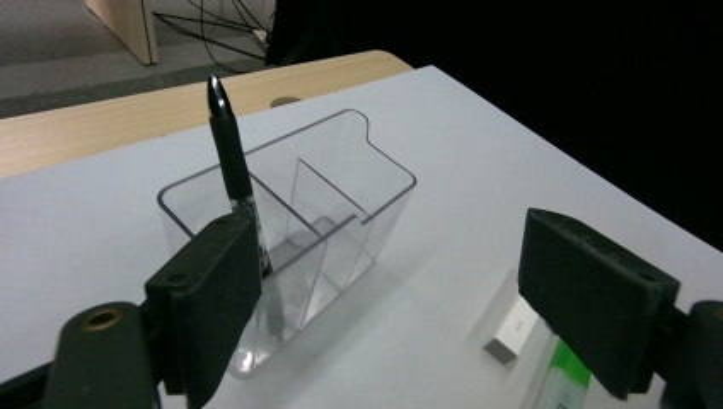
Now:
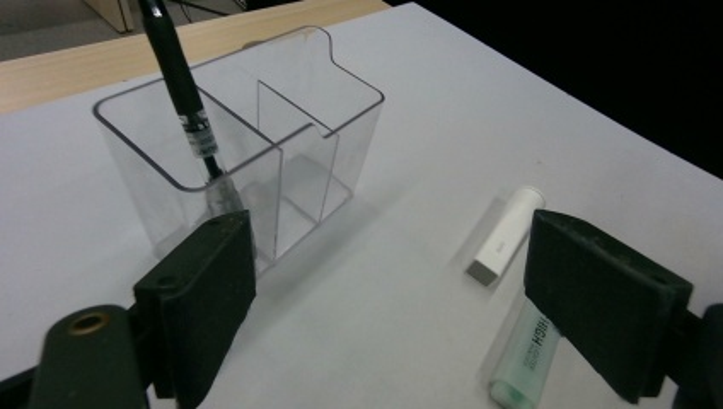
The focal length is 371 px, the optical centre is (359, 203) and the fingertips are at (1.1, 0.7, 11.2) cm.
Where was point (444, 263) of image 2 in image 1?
[462, 337]
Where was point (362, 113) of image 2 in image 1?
[396, 198]
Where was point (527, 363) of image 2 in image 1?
out of view
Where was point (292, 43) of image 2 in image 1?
[332, 125]
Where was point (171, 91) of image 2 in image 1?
[226, 178]
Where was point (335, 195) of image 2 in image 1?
[360, 264]
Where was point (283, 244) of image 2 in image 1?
[310, 313]
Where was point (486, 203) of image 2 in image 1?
[502, 276]
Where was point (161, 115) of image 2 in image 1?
[213, 196]
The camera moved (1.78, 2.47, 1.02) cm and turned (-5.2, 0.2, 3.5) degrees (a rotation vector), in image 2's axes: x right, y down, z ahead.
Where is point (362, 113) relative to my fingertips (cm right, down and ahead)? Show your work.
In image 1: (396, 198)
Lens distortion: small
Without the rotation = (396, 198) rotated by (5.2, -0.2, -3.5) degrees = (393, 162)
Disparity in y = 162 - 113 = 49 px
Pixels from centre = 162 - 203 = -41 px
Depth = (focal length × move down - pixels from centre × move ahead) / disparity = (371 × 2.47 - (-41) × 1.02) / 49 = (916.37 - (-41.82)) / 49 = 958.19 / 49 = 19.6 cm
Right of the camera = (x - centre x) × depth / focal length = (362 - 359) × 19.6 / 371 = 0.2 cm
Down from the camera = (y - centre y) × depth / focal length = (113 - 203) × 19.6 / 371 = -4.8 cm
From the fingertips = (right, down, depth) - fingertips = (0.2, -4.8, 19.6) - (1.1, 0.7, 11.2) = (-0.9, -5.5, 8.4) cm
Would closing now pinch that exact spot? no
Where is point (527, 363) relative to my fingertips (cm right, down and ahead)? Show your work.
In image 1: out of view, so can't triangulate
Estimated depth ≈ 20.3 cm
Right of the camera ≈ 9.3 cm
Down from the camera ≈ 8.9 cm
From the fingertips = (right, down, depth) - fingertips = (9.3, 8.9, 20.3) - (1.1, 0.7, 11.2) = (8.2, 8.2, 9.1) cm
Would closing now pinch that exact spot? no
